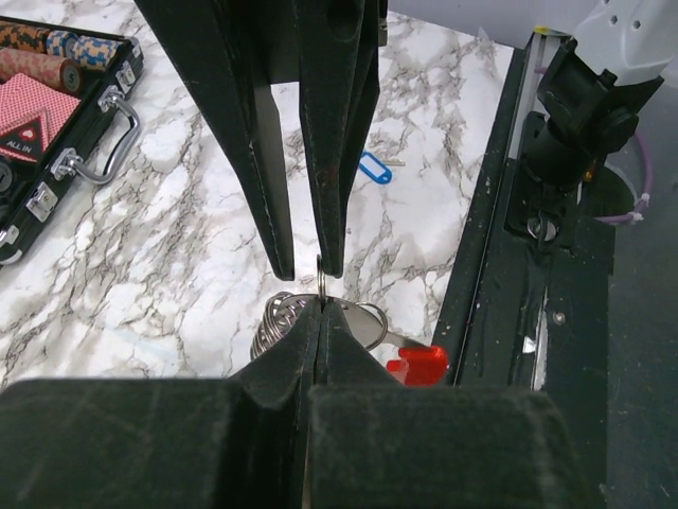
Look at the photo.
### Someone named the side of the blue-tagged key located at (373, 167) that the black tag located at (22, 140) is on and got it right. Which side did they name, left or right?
Left

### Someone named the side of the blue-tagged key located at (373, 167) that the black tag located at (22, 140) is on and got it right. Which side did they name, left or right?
Left

